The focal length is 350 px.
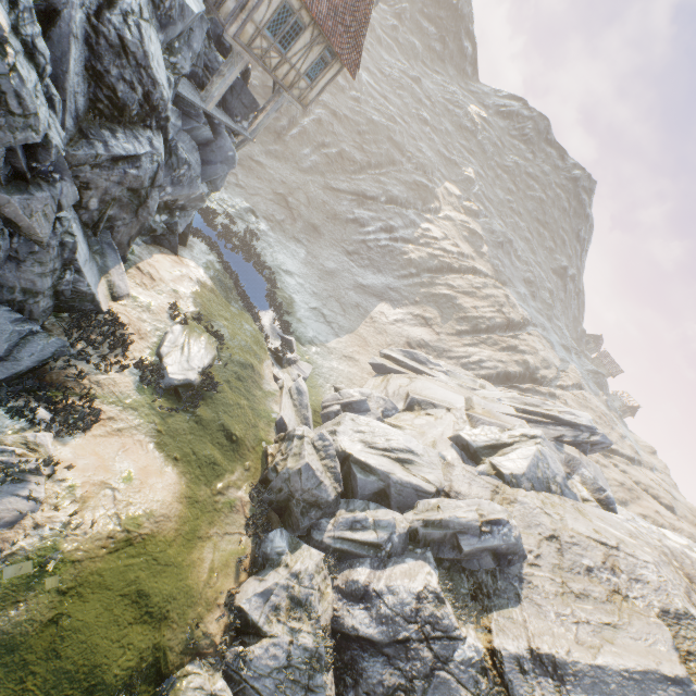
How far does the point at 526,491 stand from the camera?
17047 millimetres

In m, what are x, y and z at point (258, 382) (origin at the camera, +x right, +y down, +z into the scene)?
(-4.50, 1.72, 17.44)

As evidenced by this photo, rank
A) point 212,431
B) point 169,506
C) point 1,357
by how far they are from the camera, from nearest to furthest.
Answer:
point 1,357
point 169,506
point 212,431

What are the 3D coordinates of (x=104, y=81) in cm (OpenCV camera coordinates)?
(-631, -693, 904)

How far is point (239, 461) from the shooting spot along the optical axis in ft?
45.0

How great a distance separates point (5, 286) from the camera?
786 cm

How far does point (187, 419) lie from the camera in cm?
1245

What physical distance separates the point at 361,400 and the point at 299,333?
6861 mm

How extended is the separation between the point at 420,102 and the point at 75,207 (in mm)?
76083

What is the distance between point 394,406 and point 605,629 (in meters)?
14.0

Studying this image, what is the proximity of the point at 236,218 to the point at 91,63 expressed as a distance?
1936 centimetres

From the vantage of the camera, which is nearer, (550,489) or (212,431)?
(212,431)

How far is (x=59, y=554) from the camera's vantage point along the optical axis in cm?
706

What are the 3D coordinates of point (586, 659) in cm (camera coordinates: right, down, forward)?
(697, 910, 1016)

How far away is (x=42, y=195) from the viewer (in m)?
6.84

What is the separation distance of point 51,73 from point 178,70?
787 cm

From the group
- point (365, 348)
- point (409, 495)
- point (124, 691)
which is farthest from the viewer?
point (365, 348)

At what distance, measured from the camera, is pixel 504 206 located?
76.6 metres

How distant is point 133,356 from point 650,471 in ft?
192

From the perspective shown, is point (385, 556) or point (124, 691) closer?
point (124, 691)

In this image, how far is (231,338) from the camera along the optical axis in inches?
676

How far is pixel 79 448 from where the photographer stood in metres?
8.77
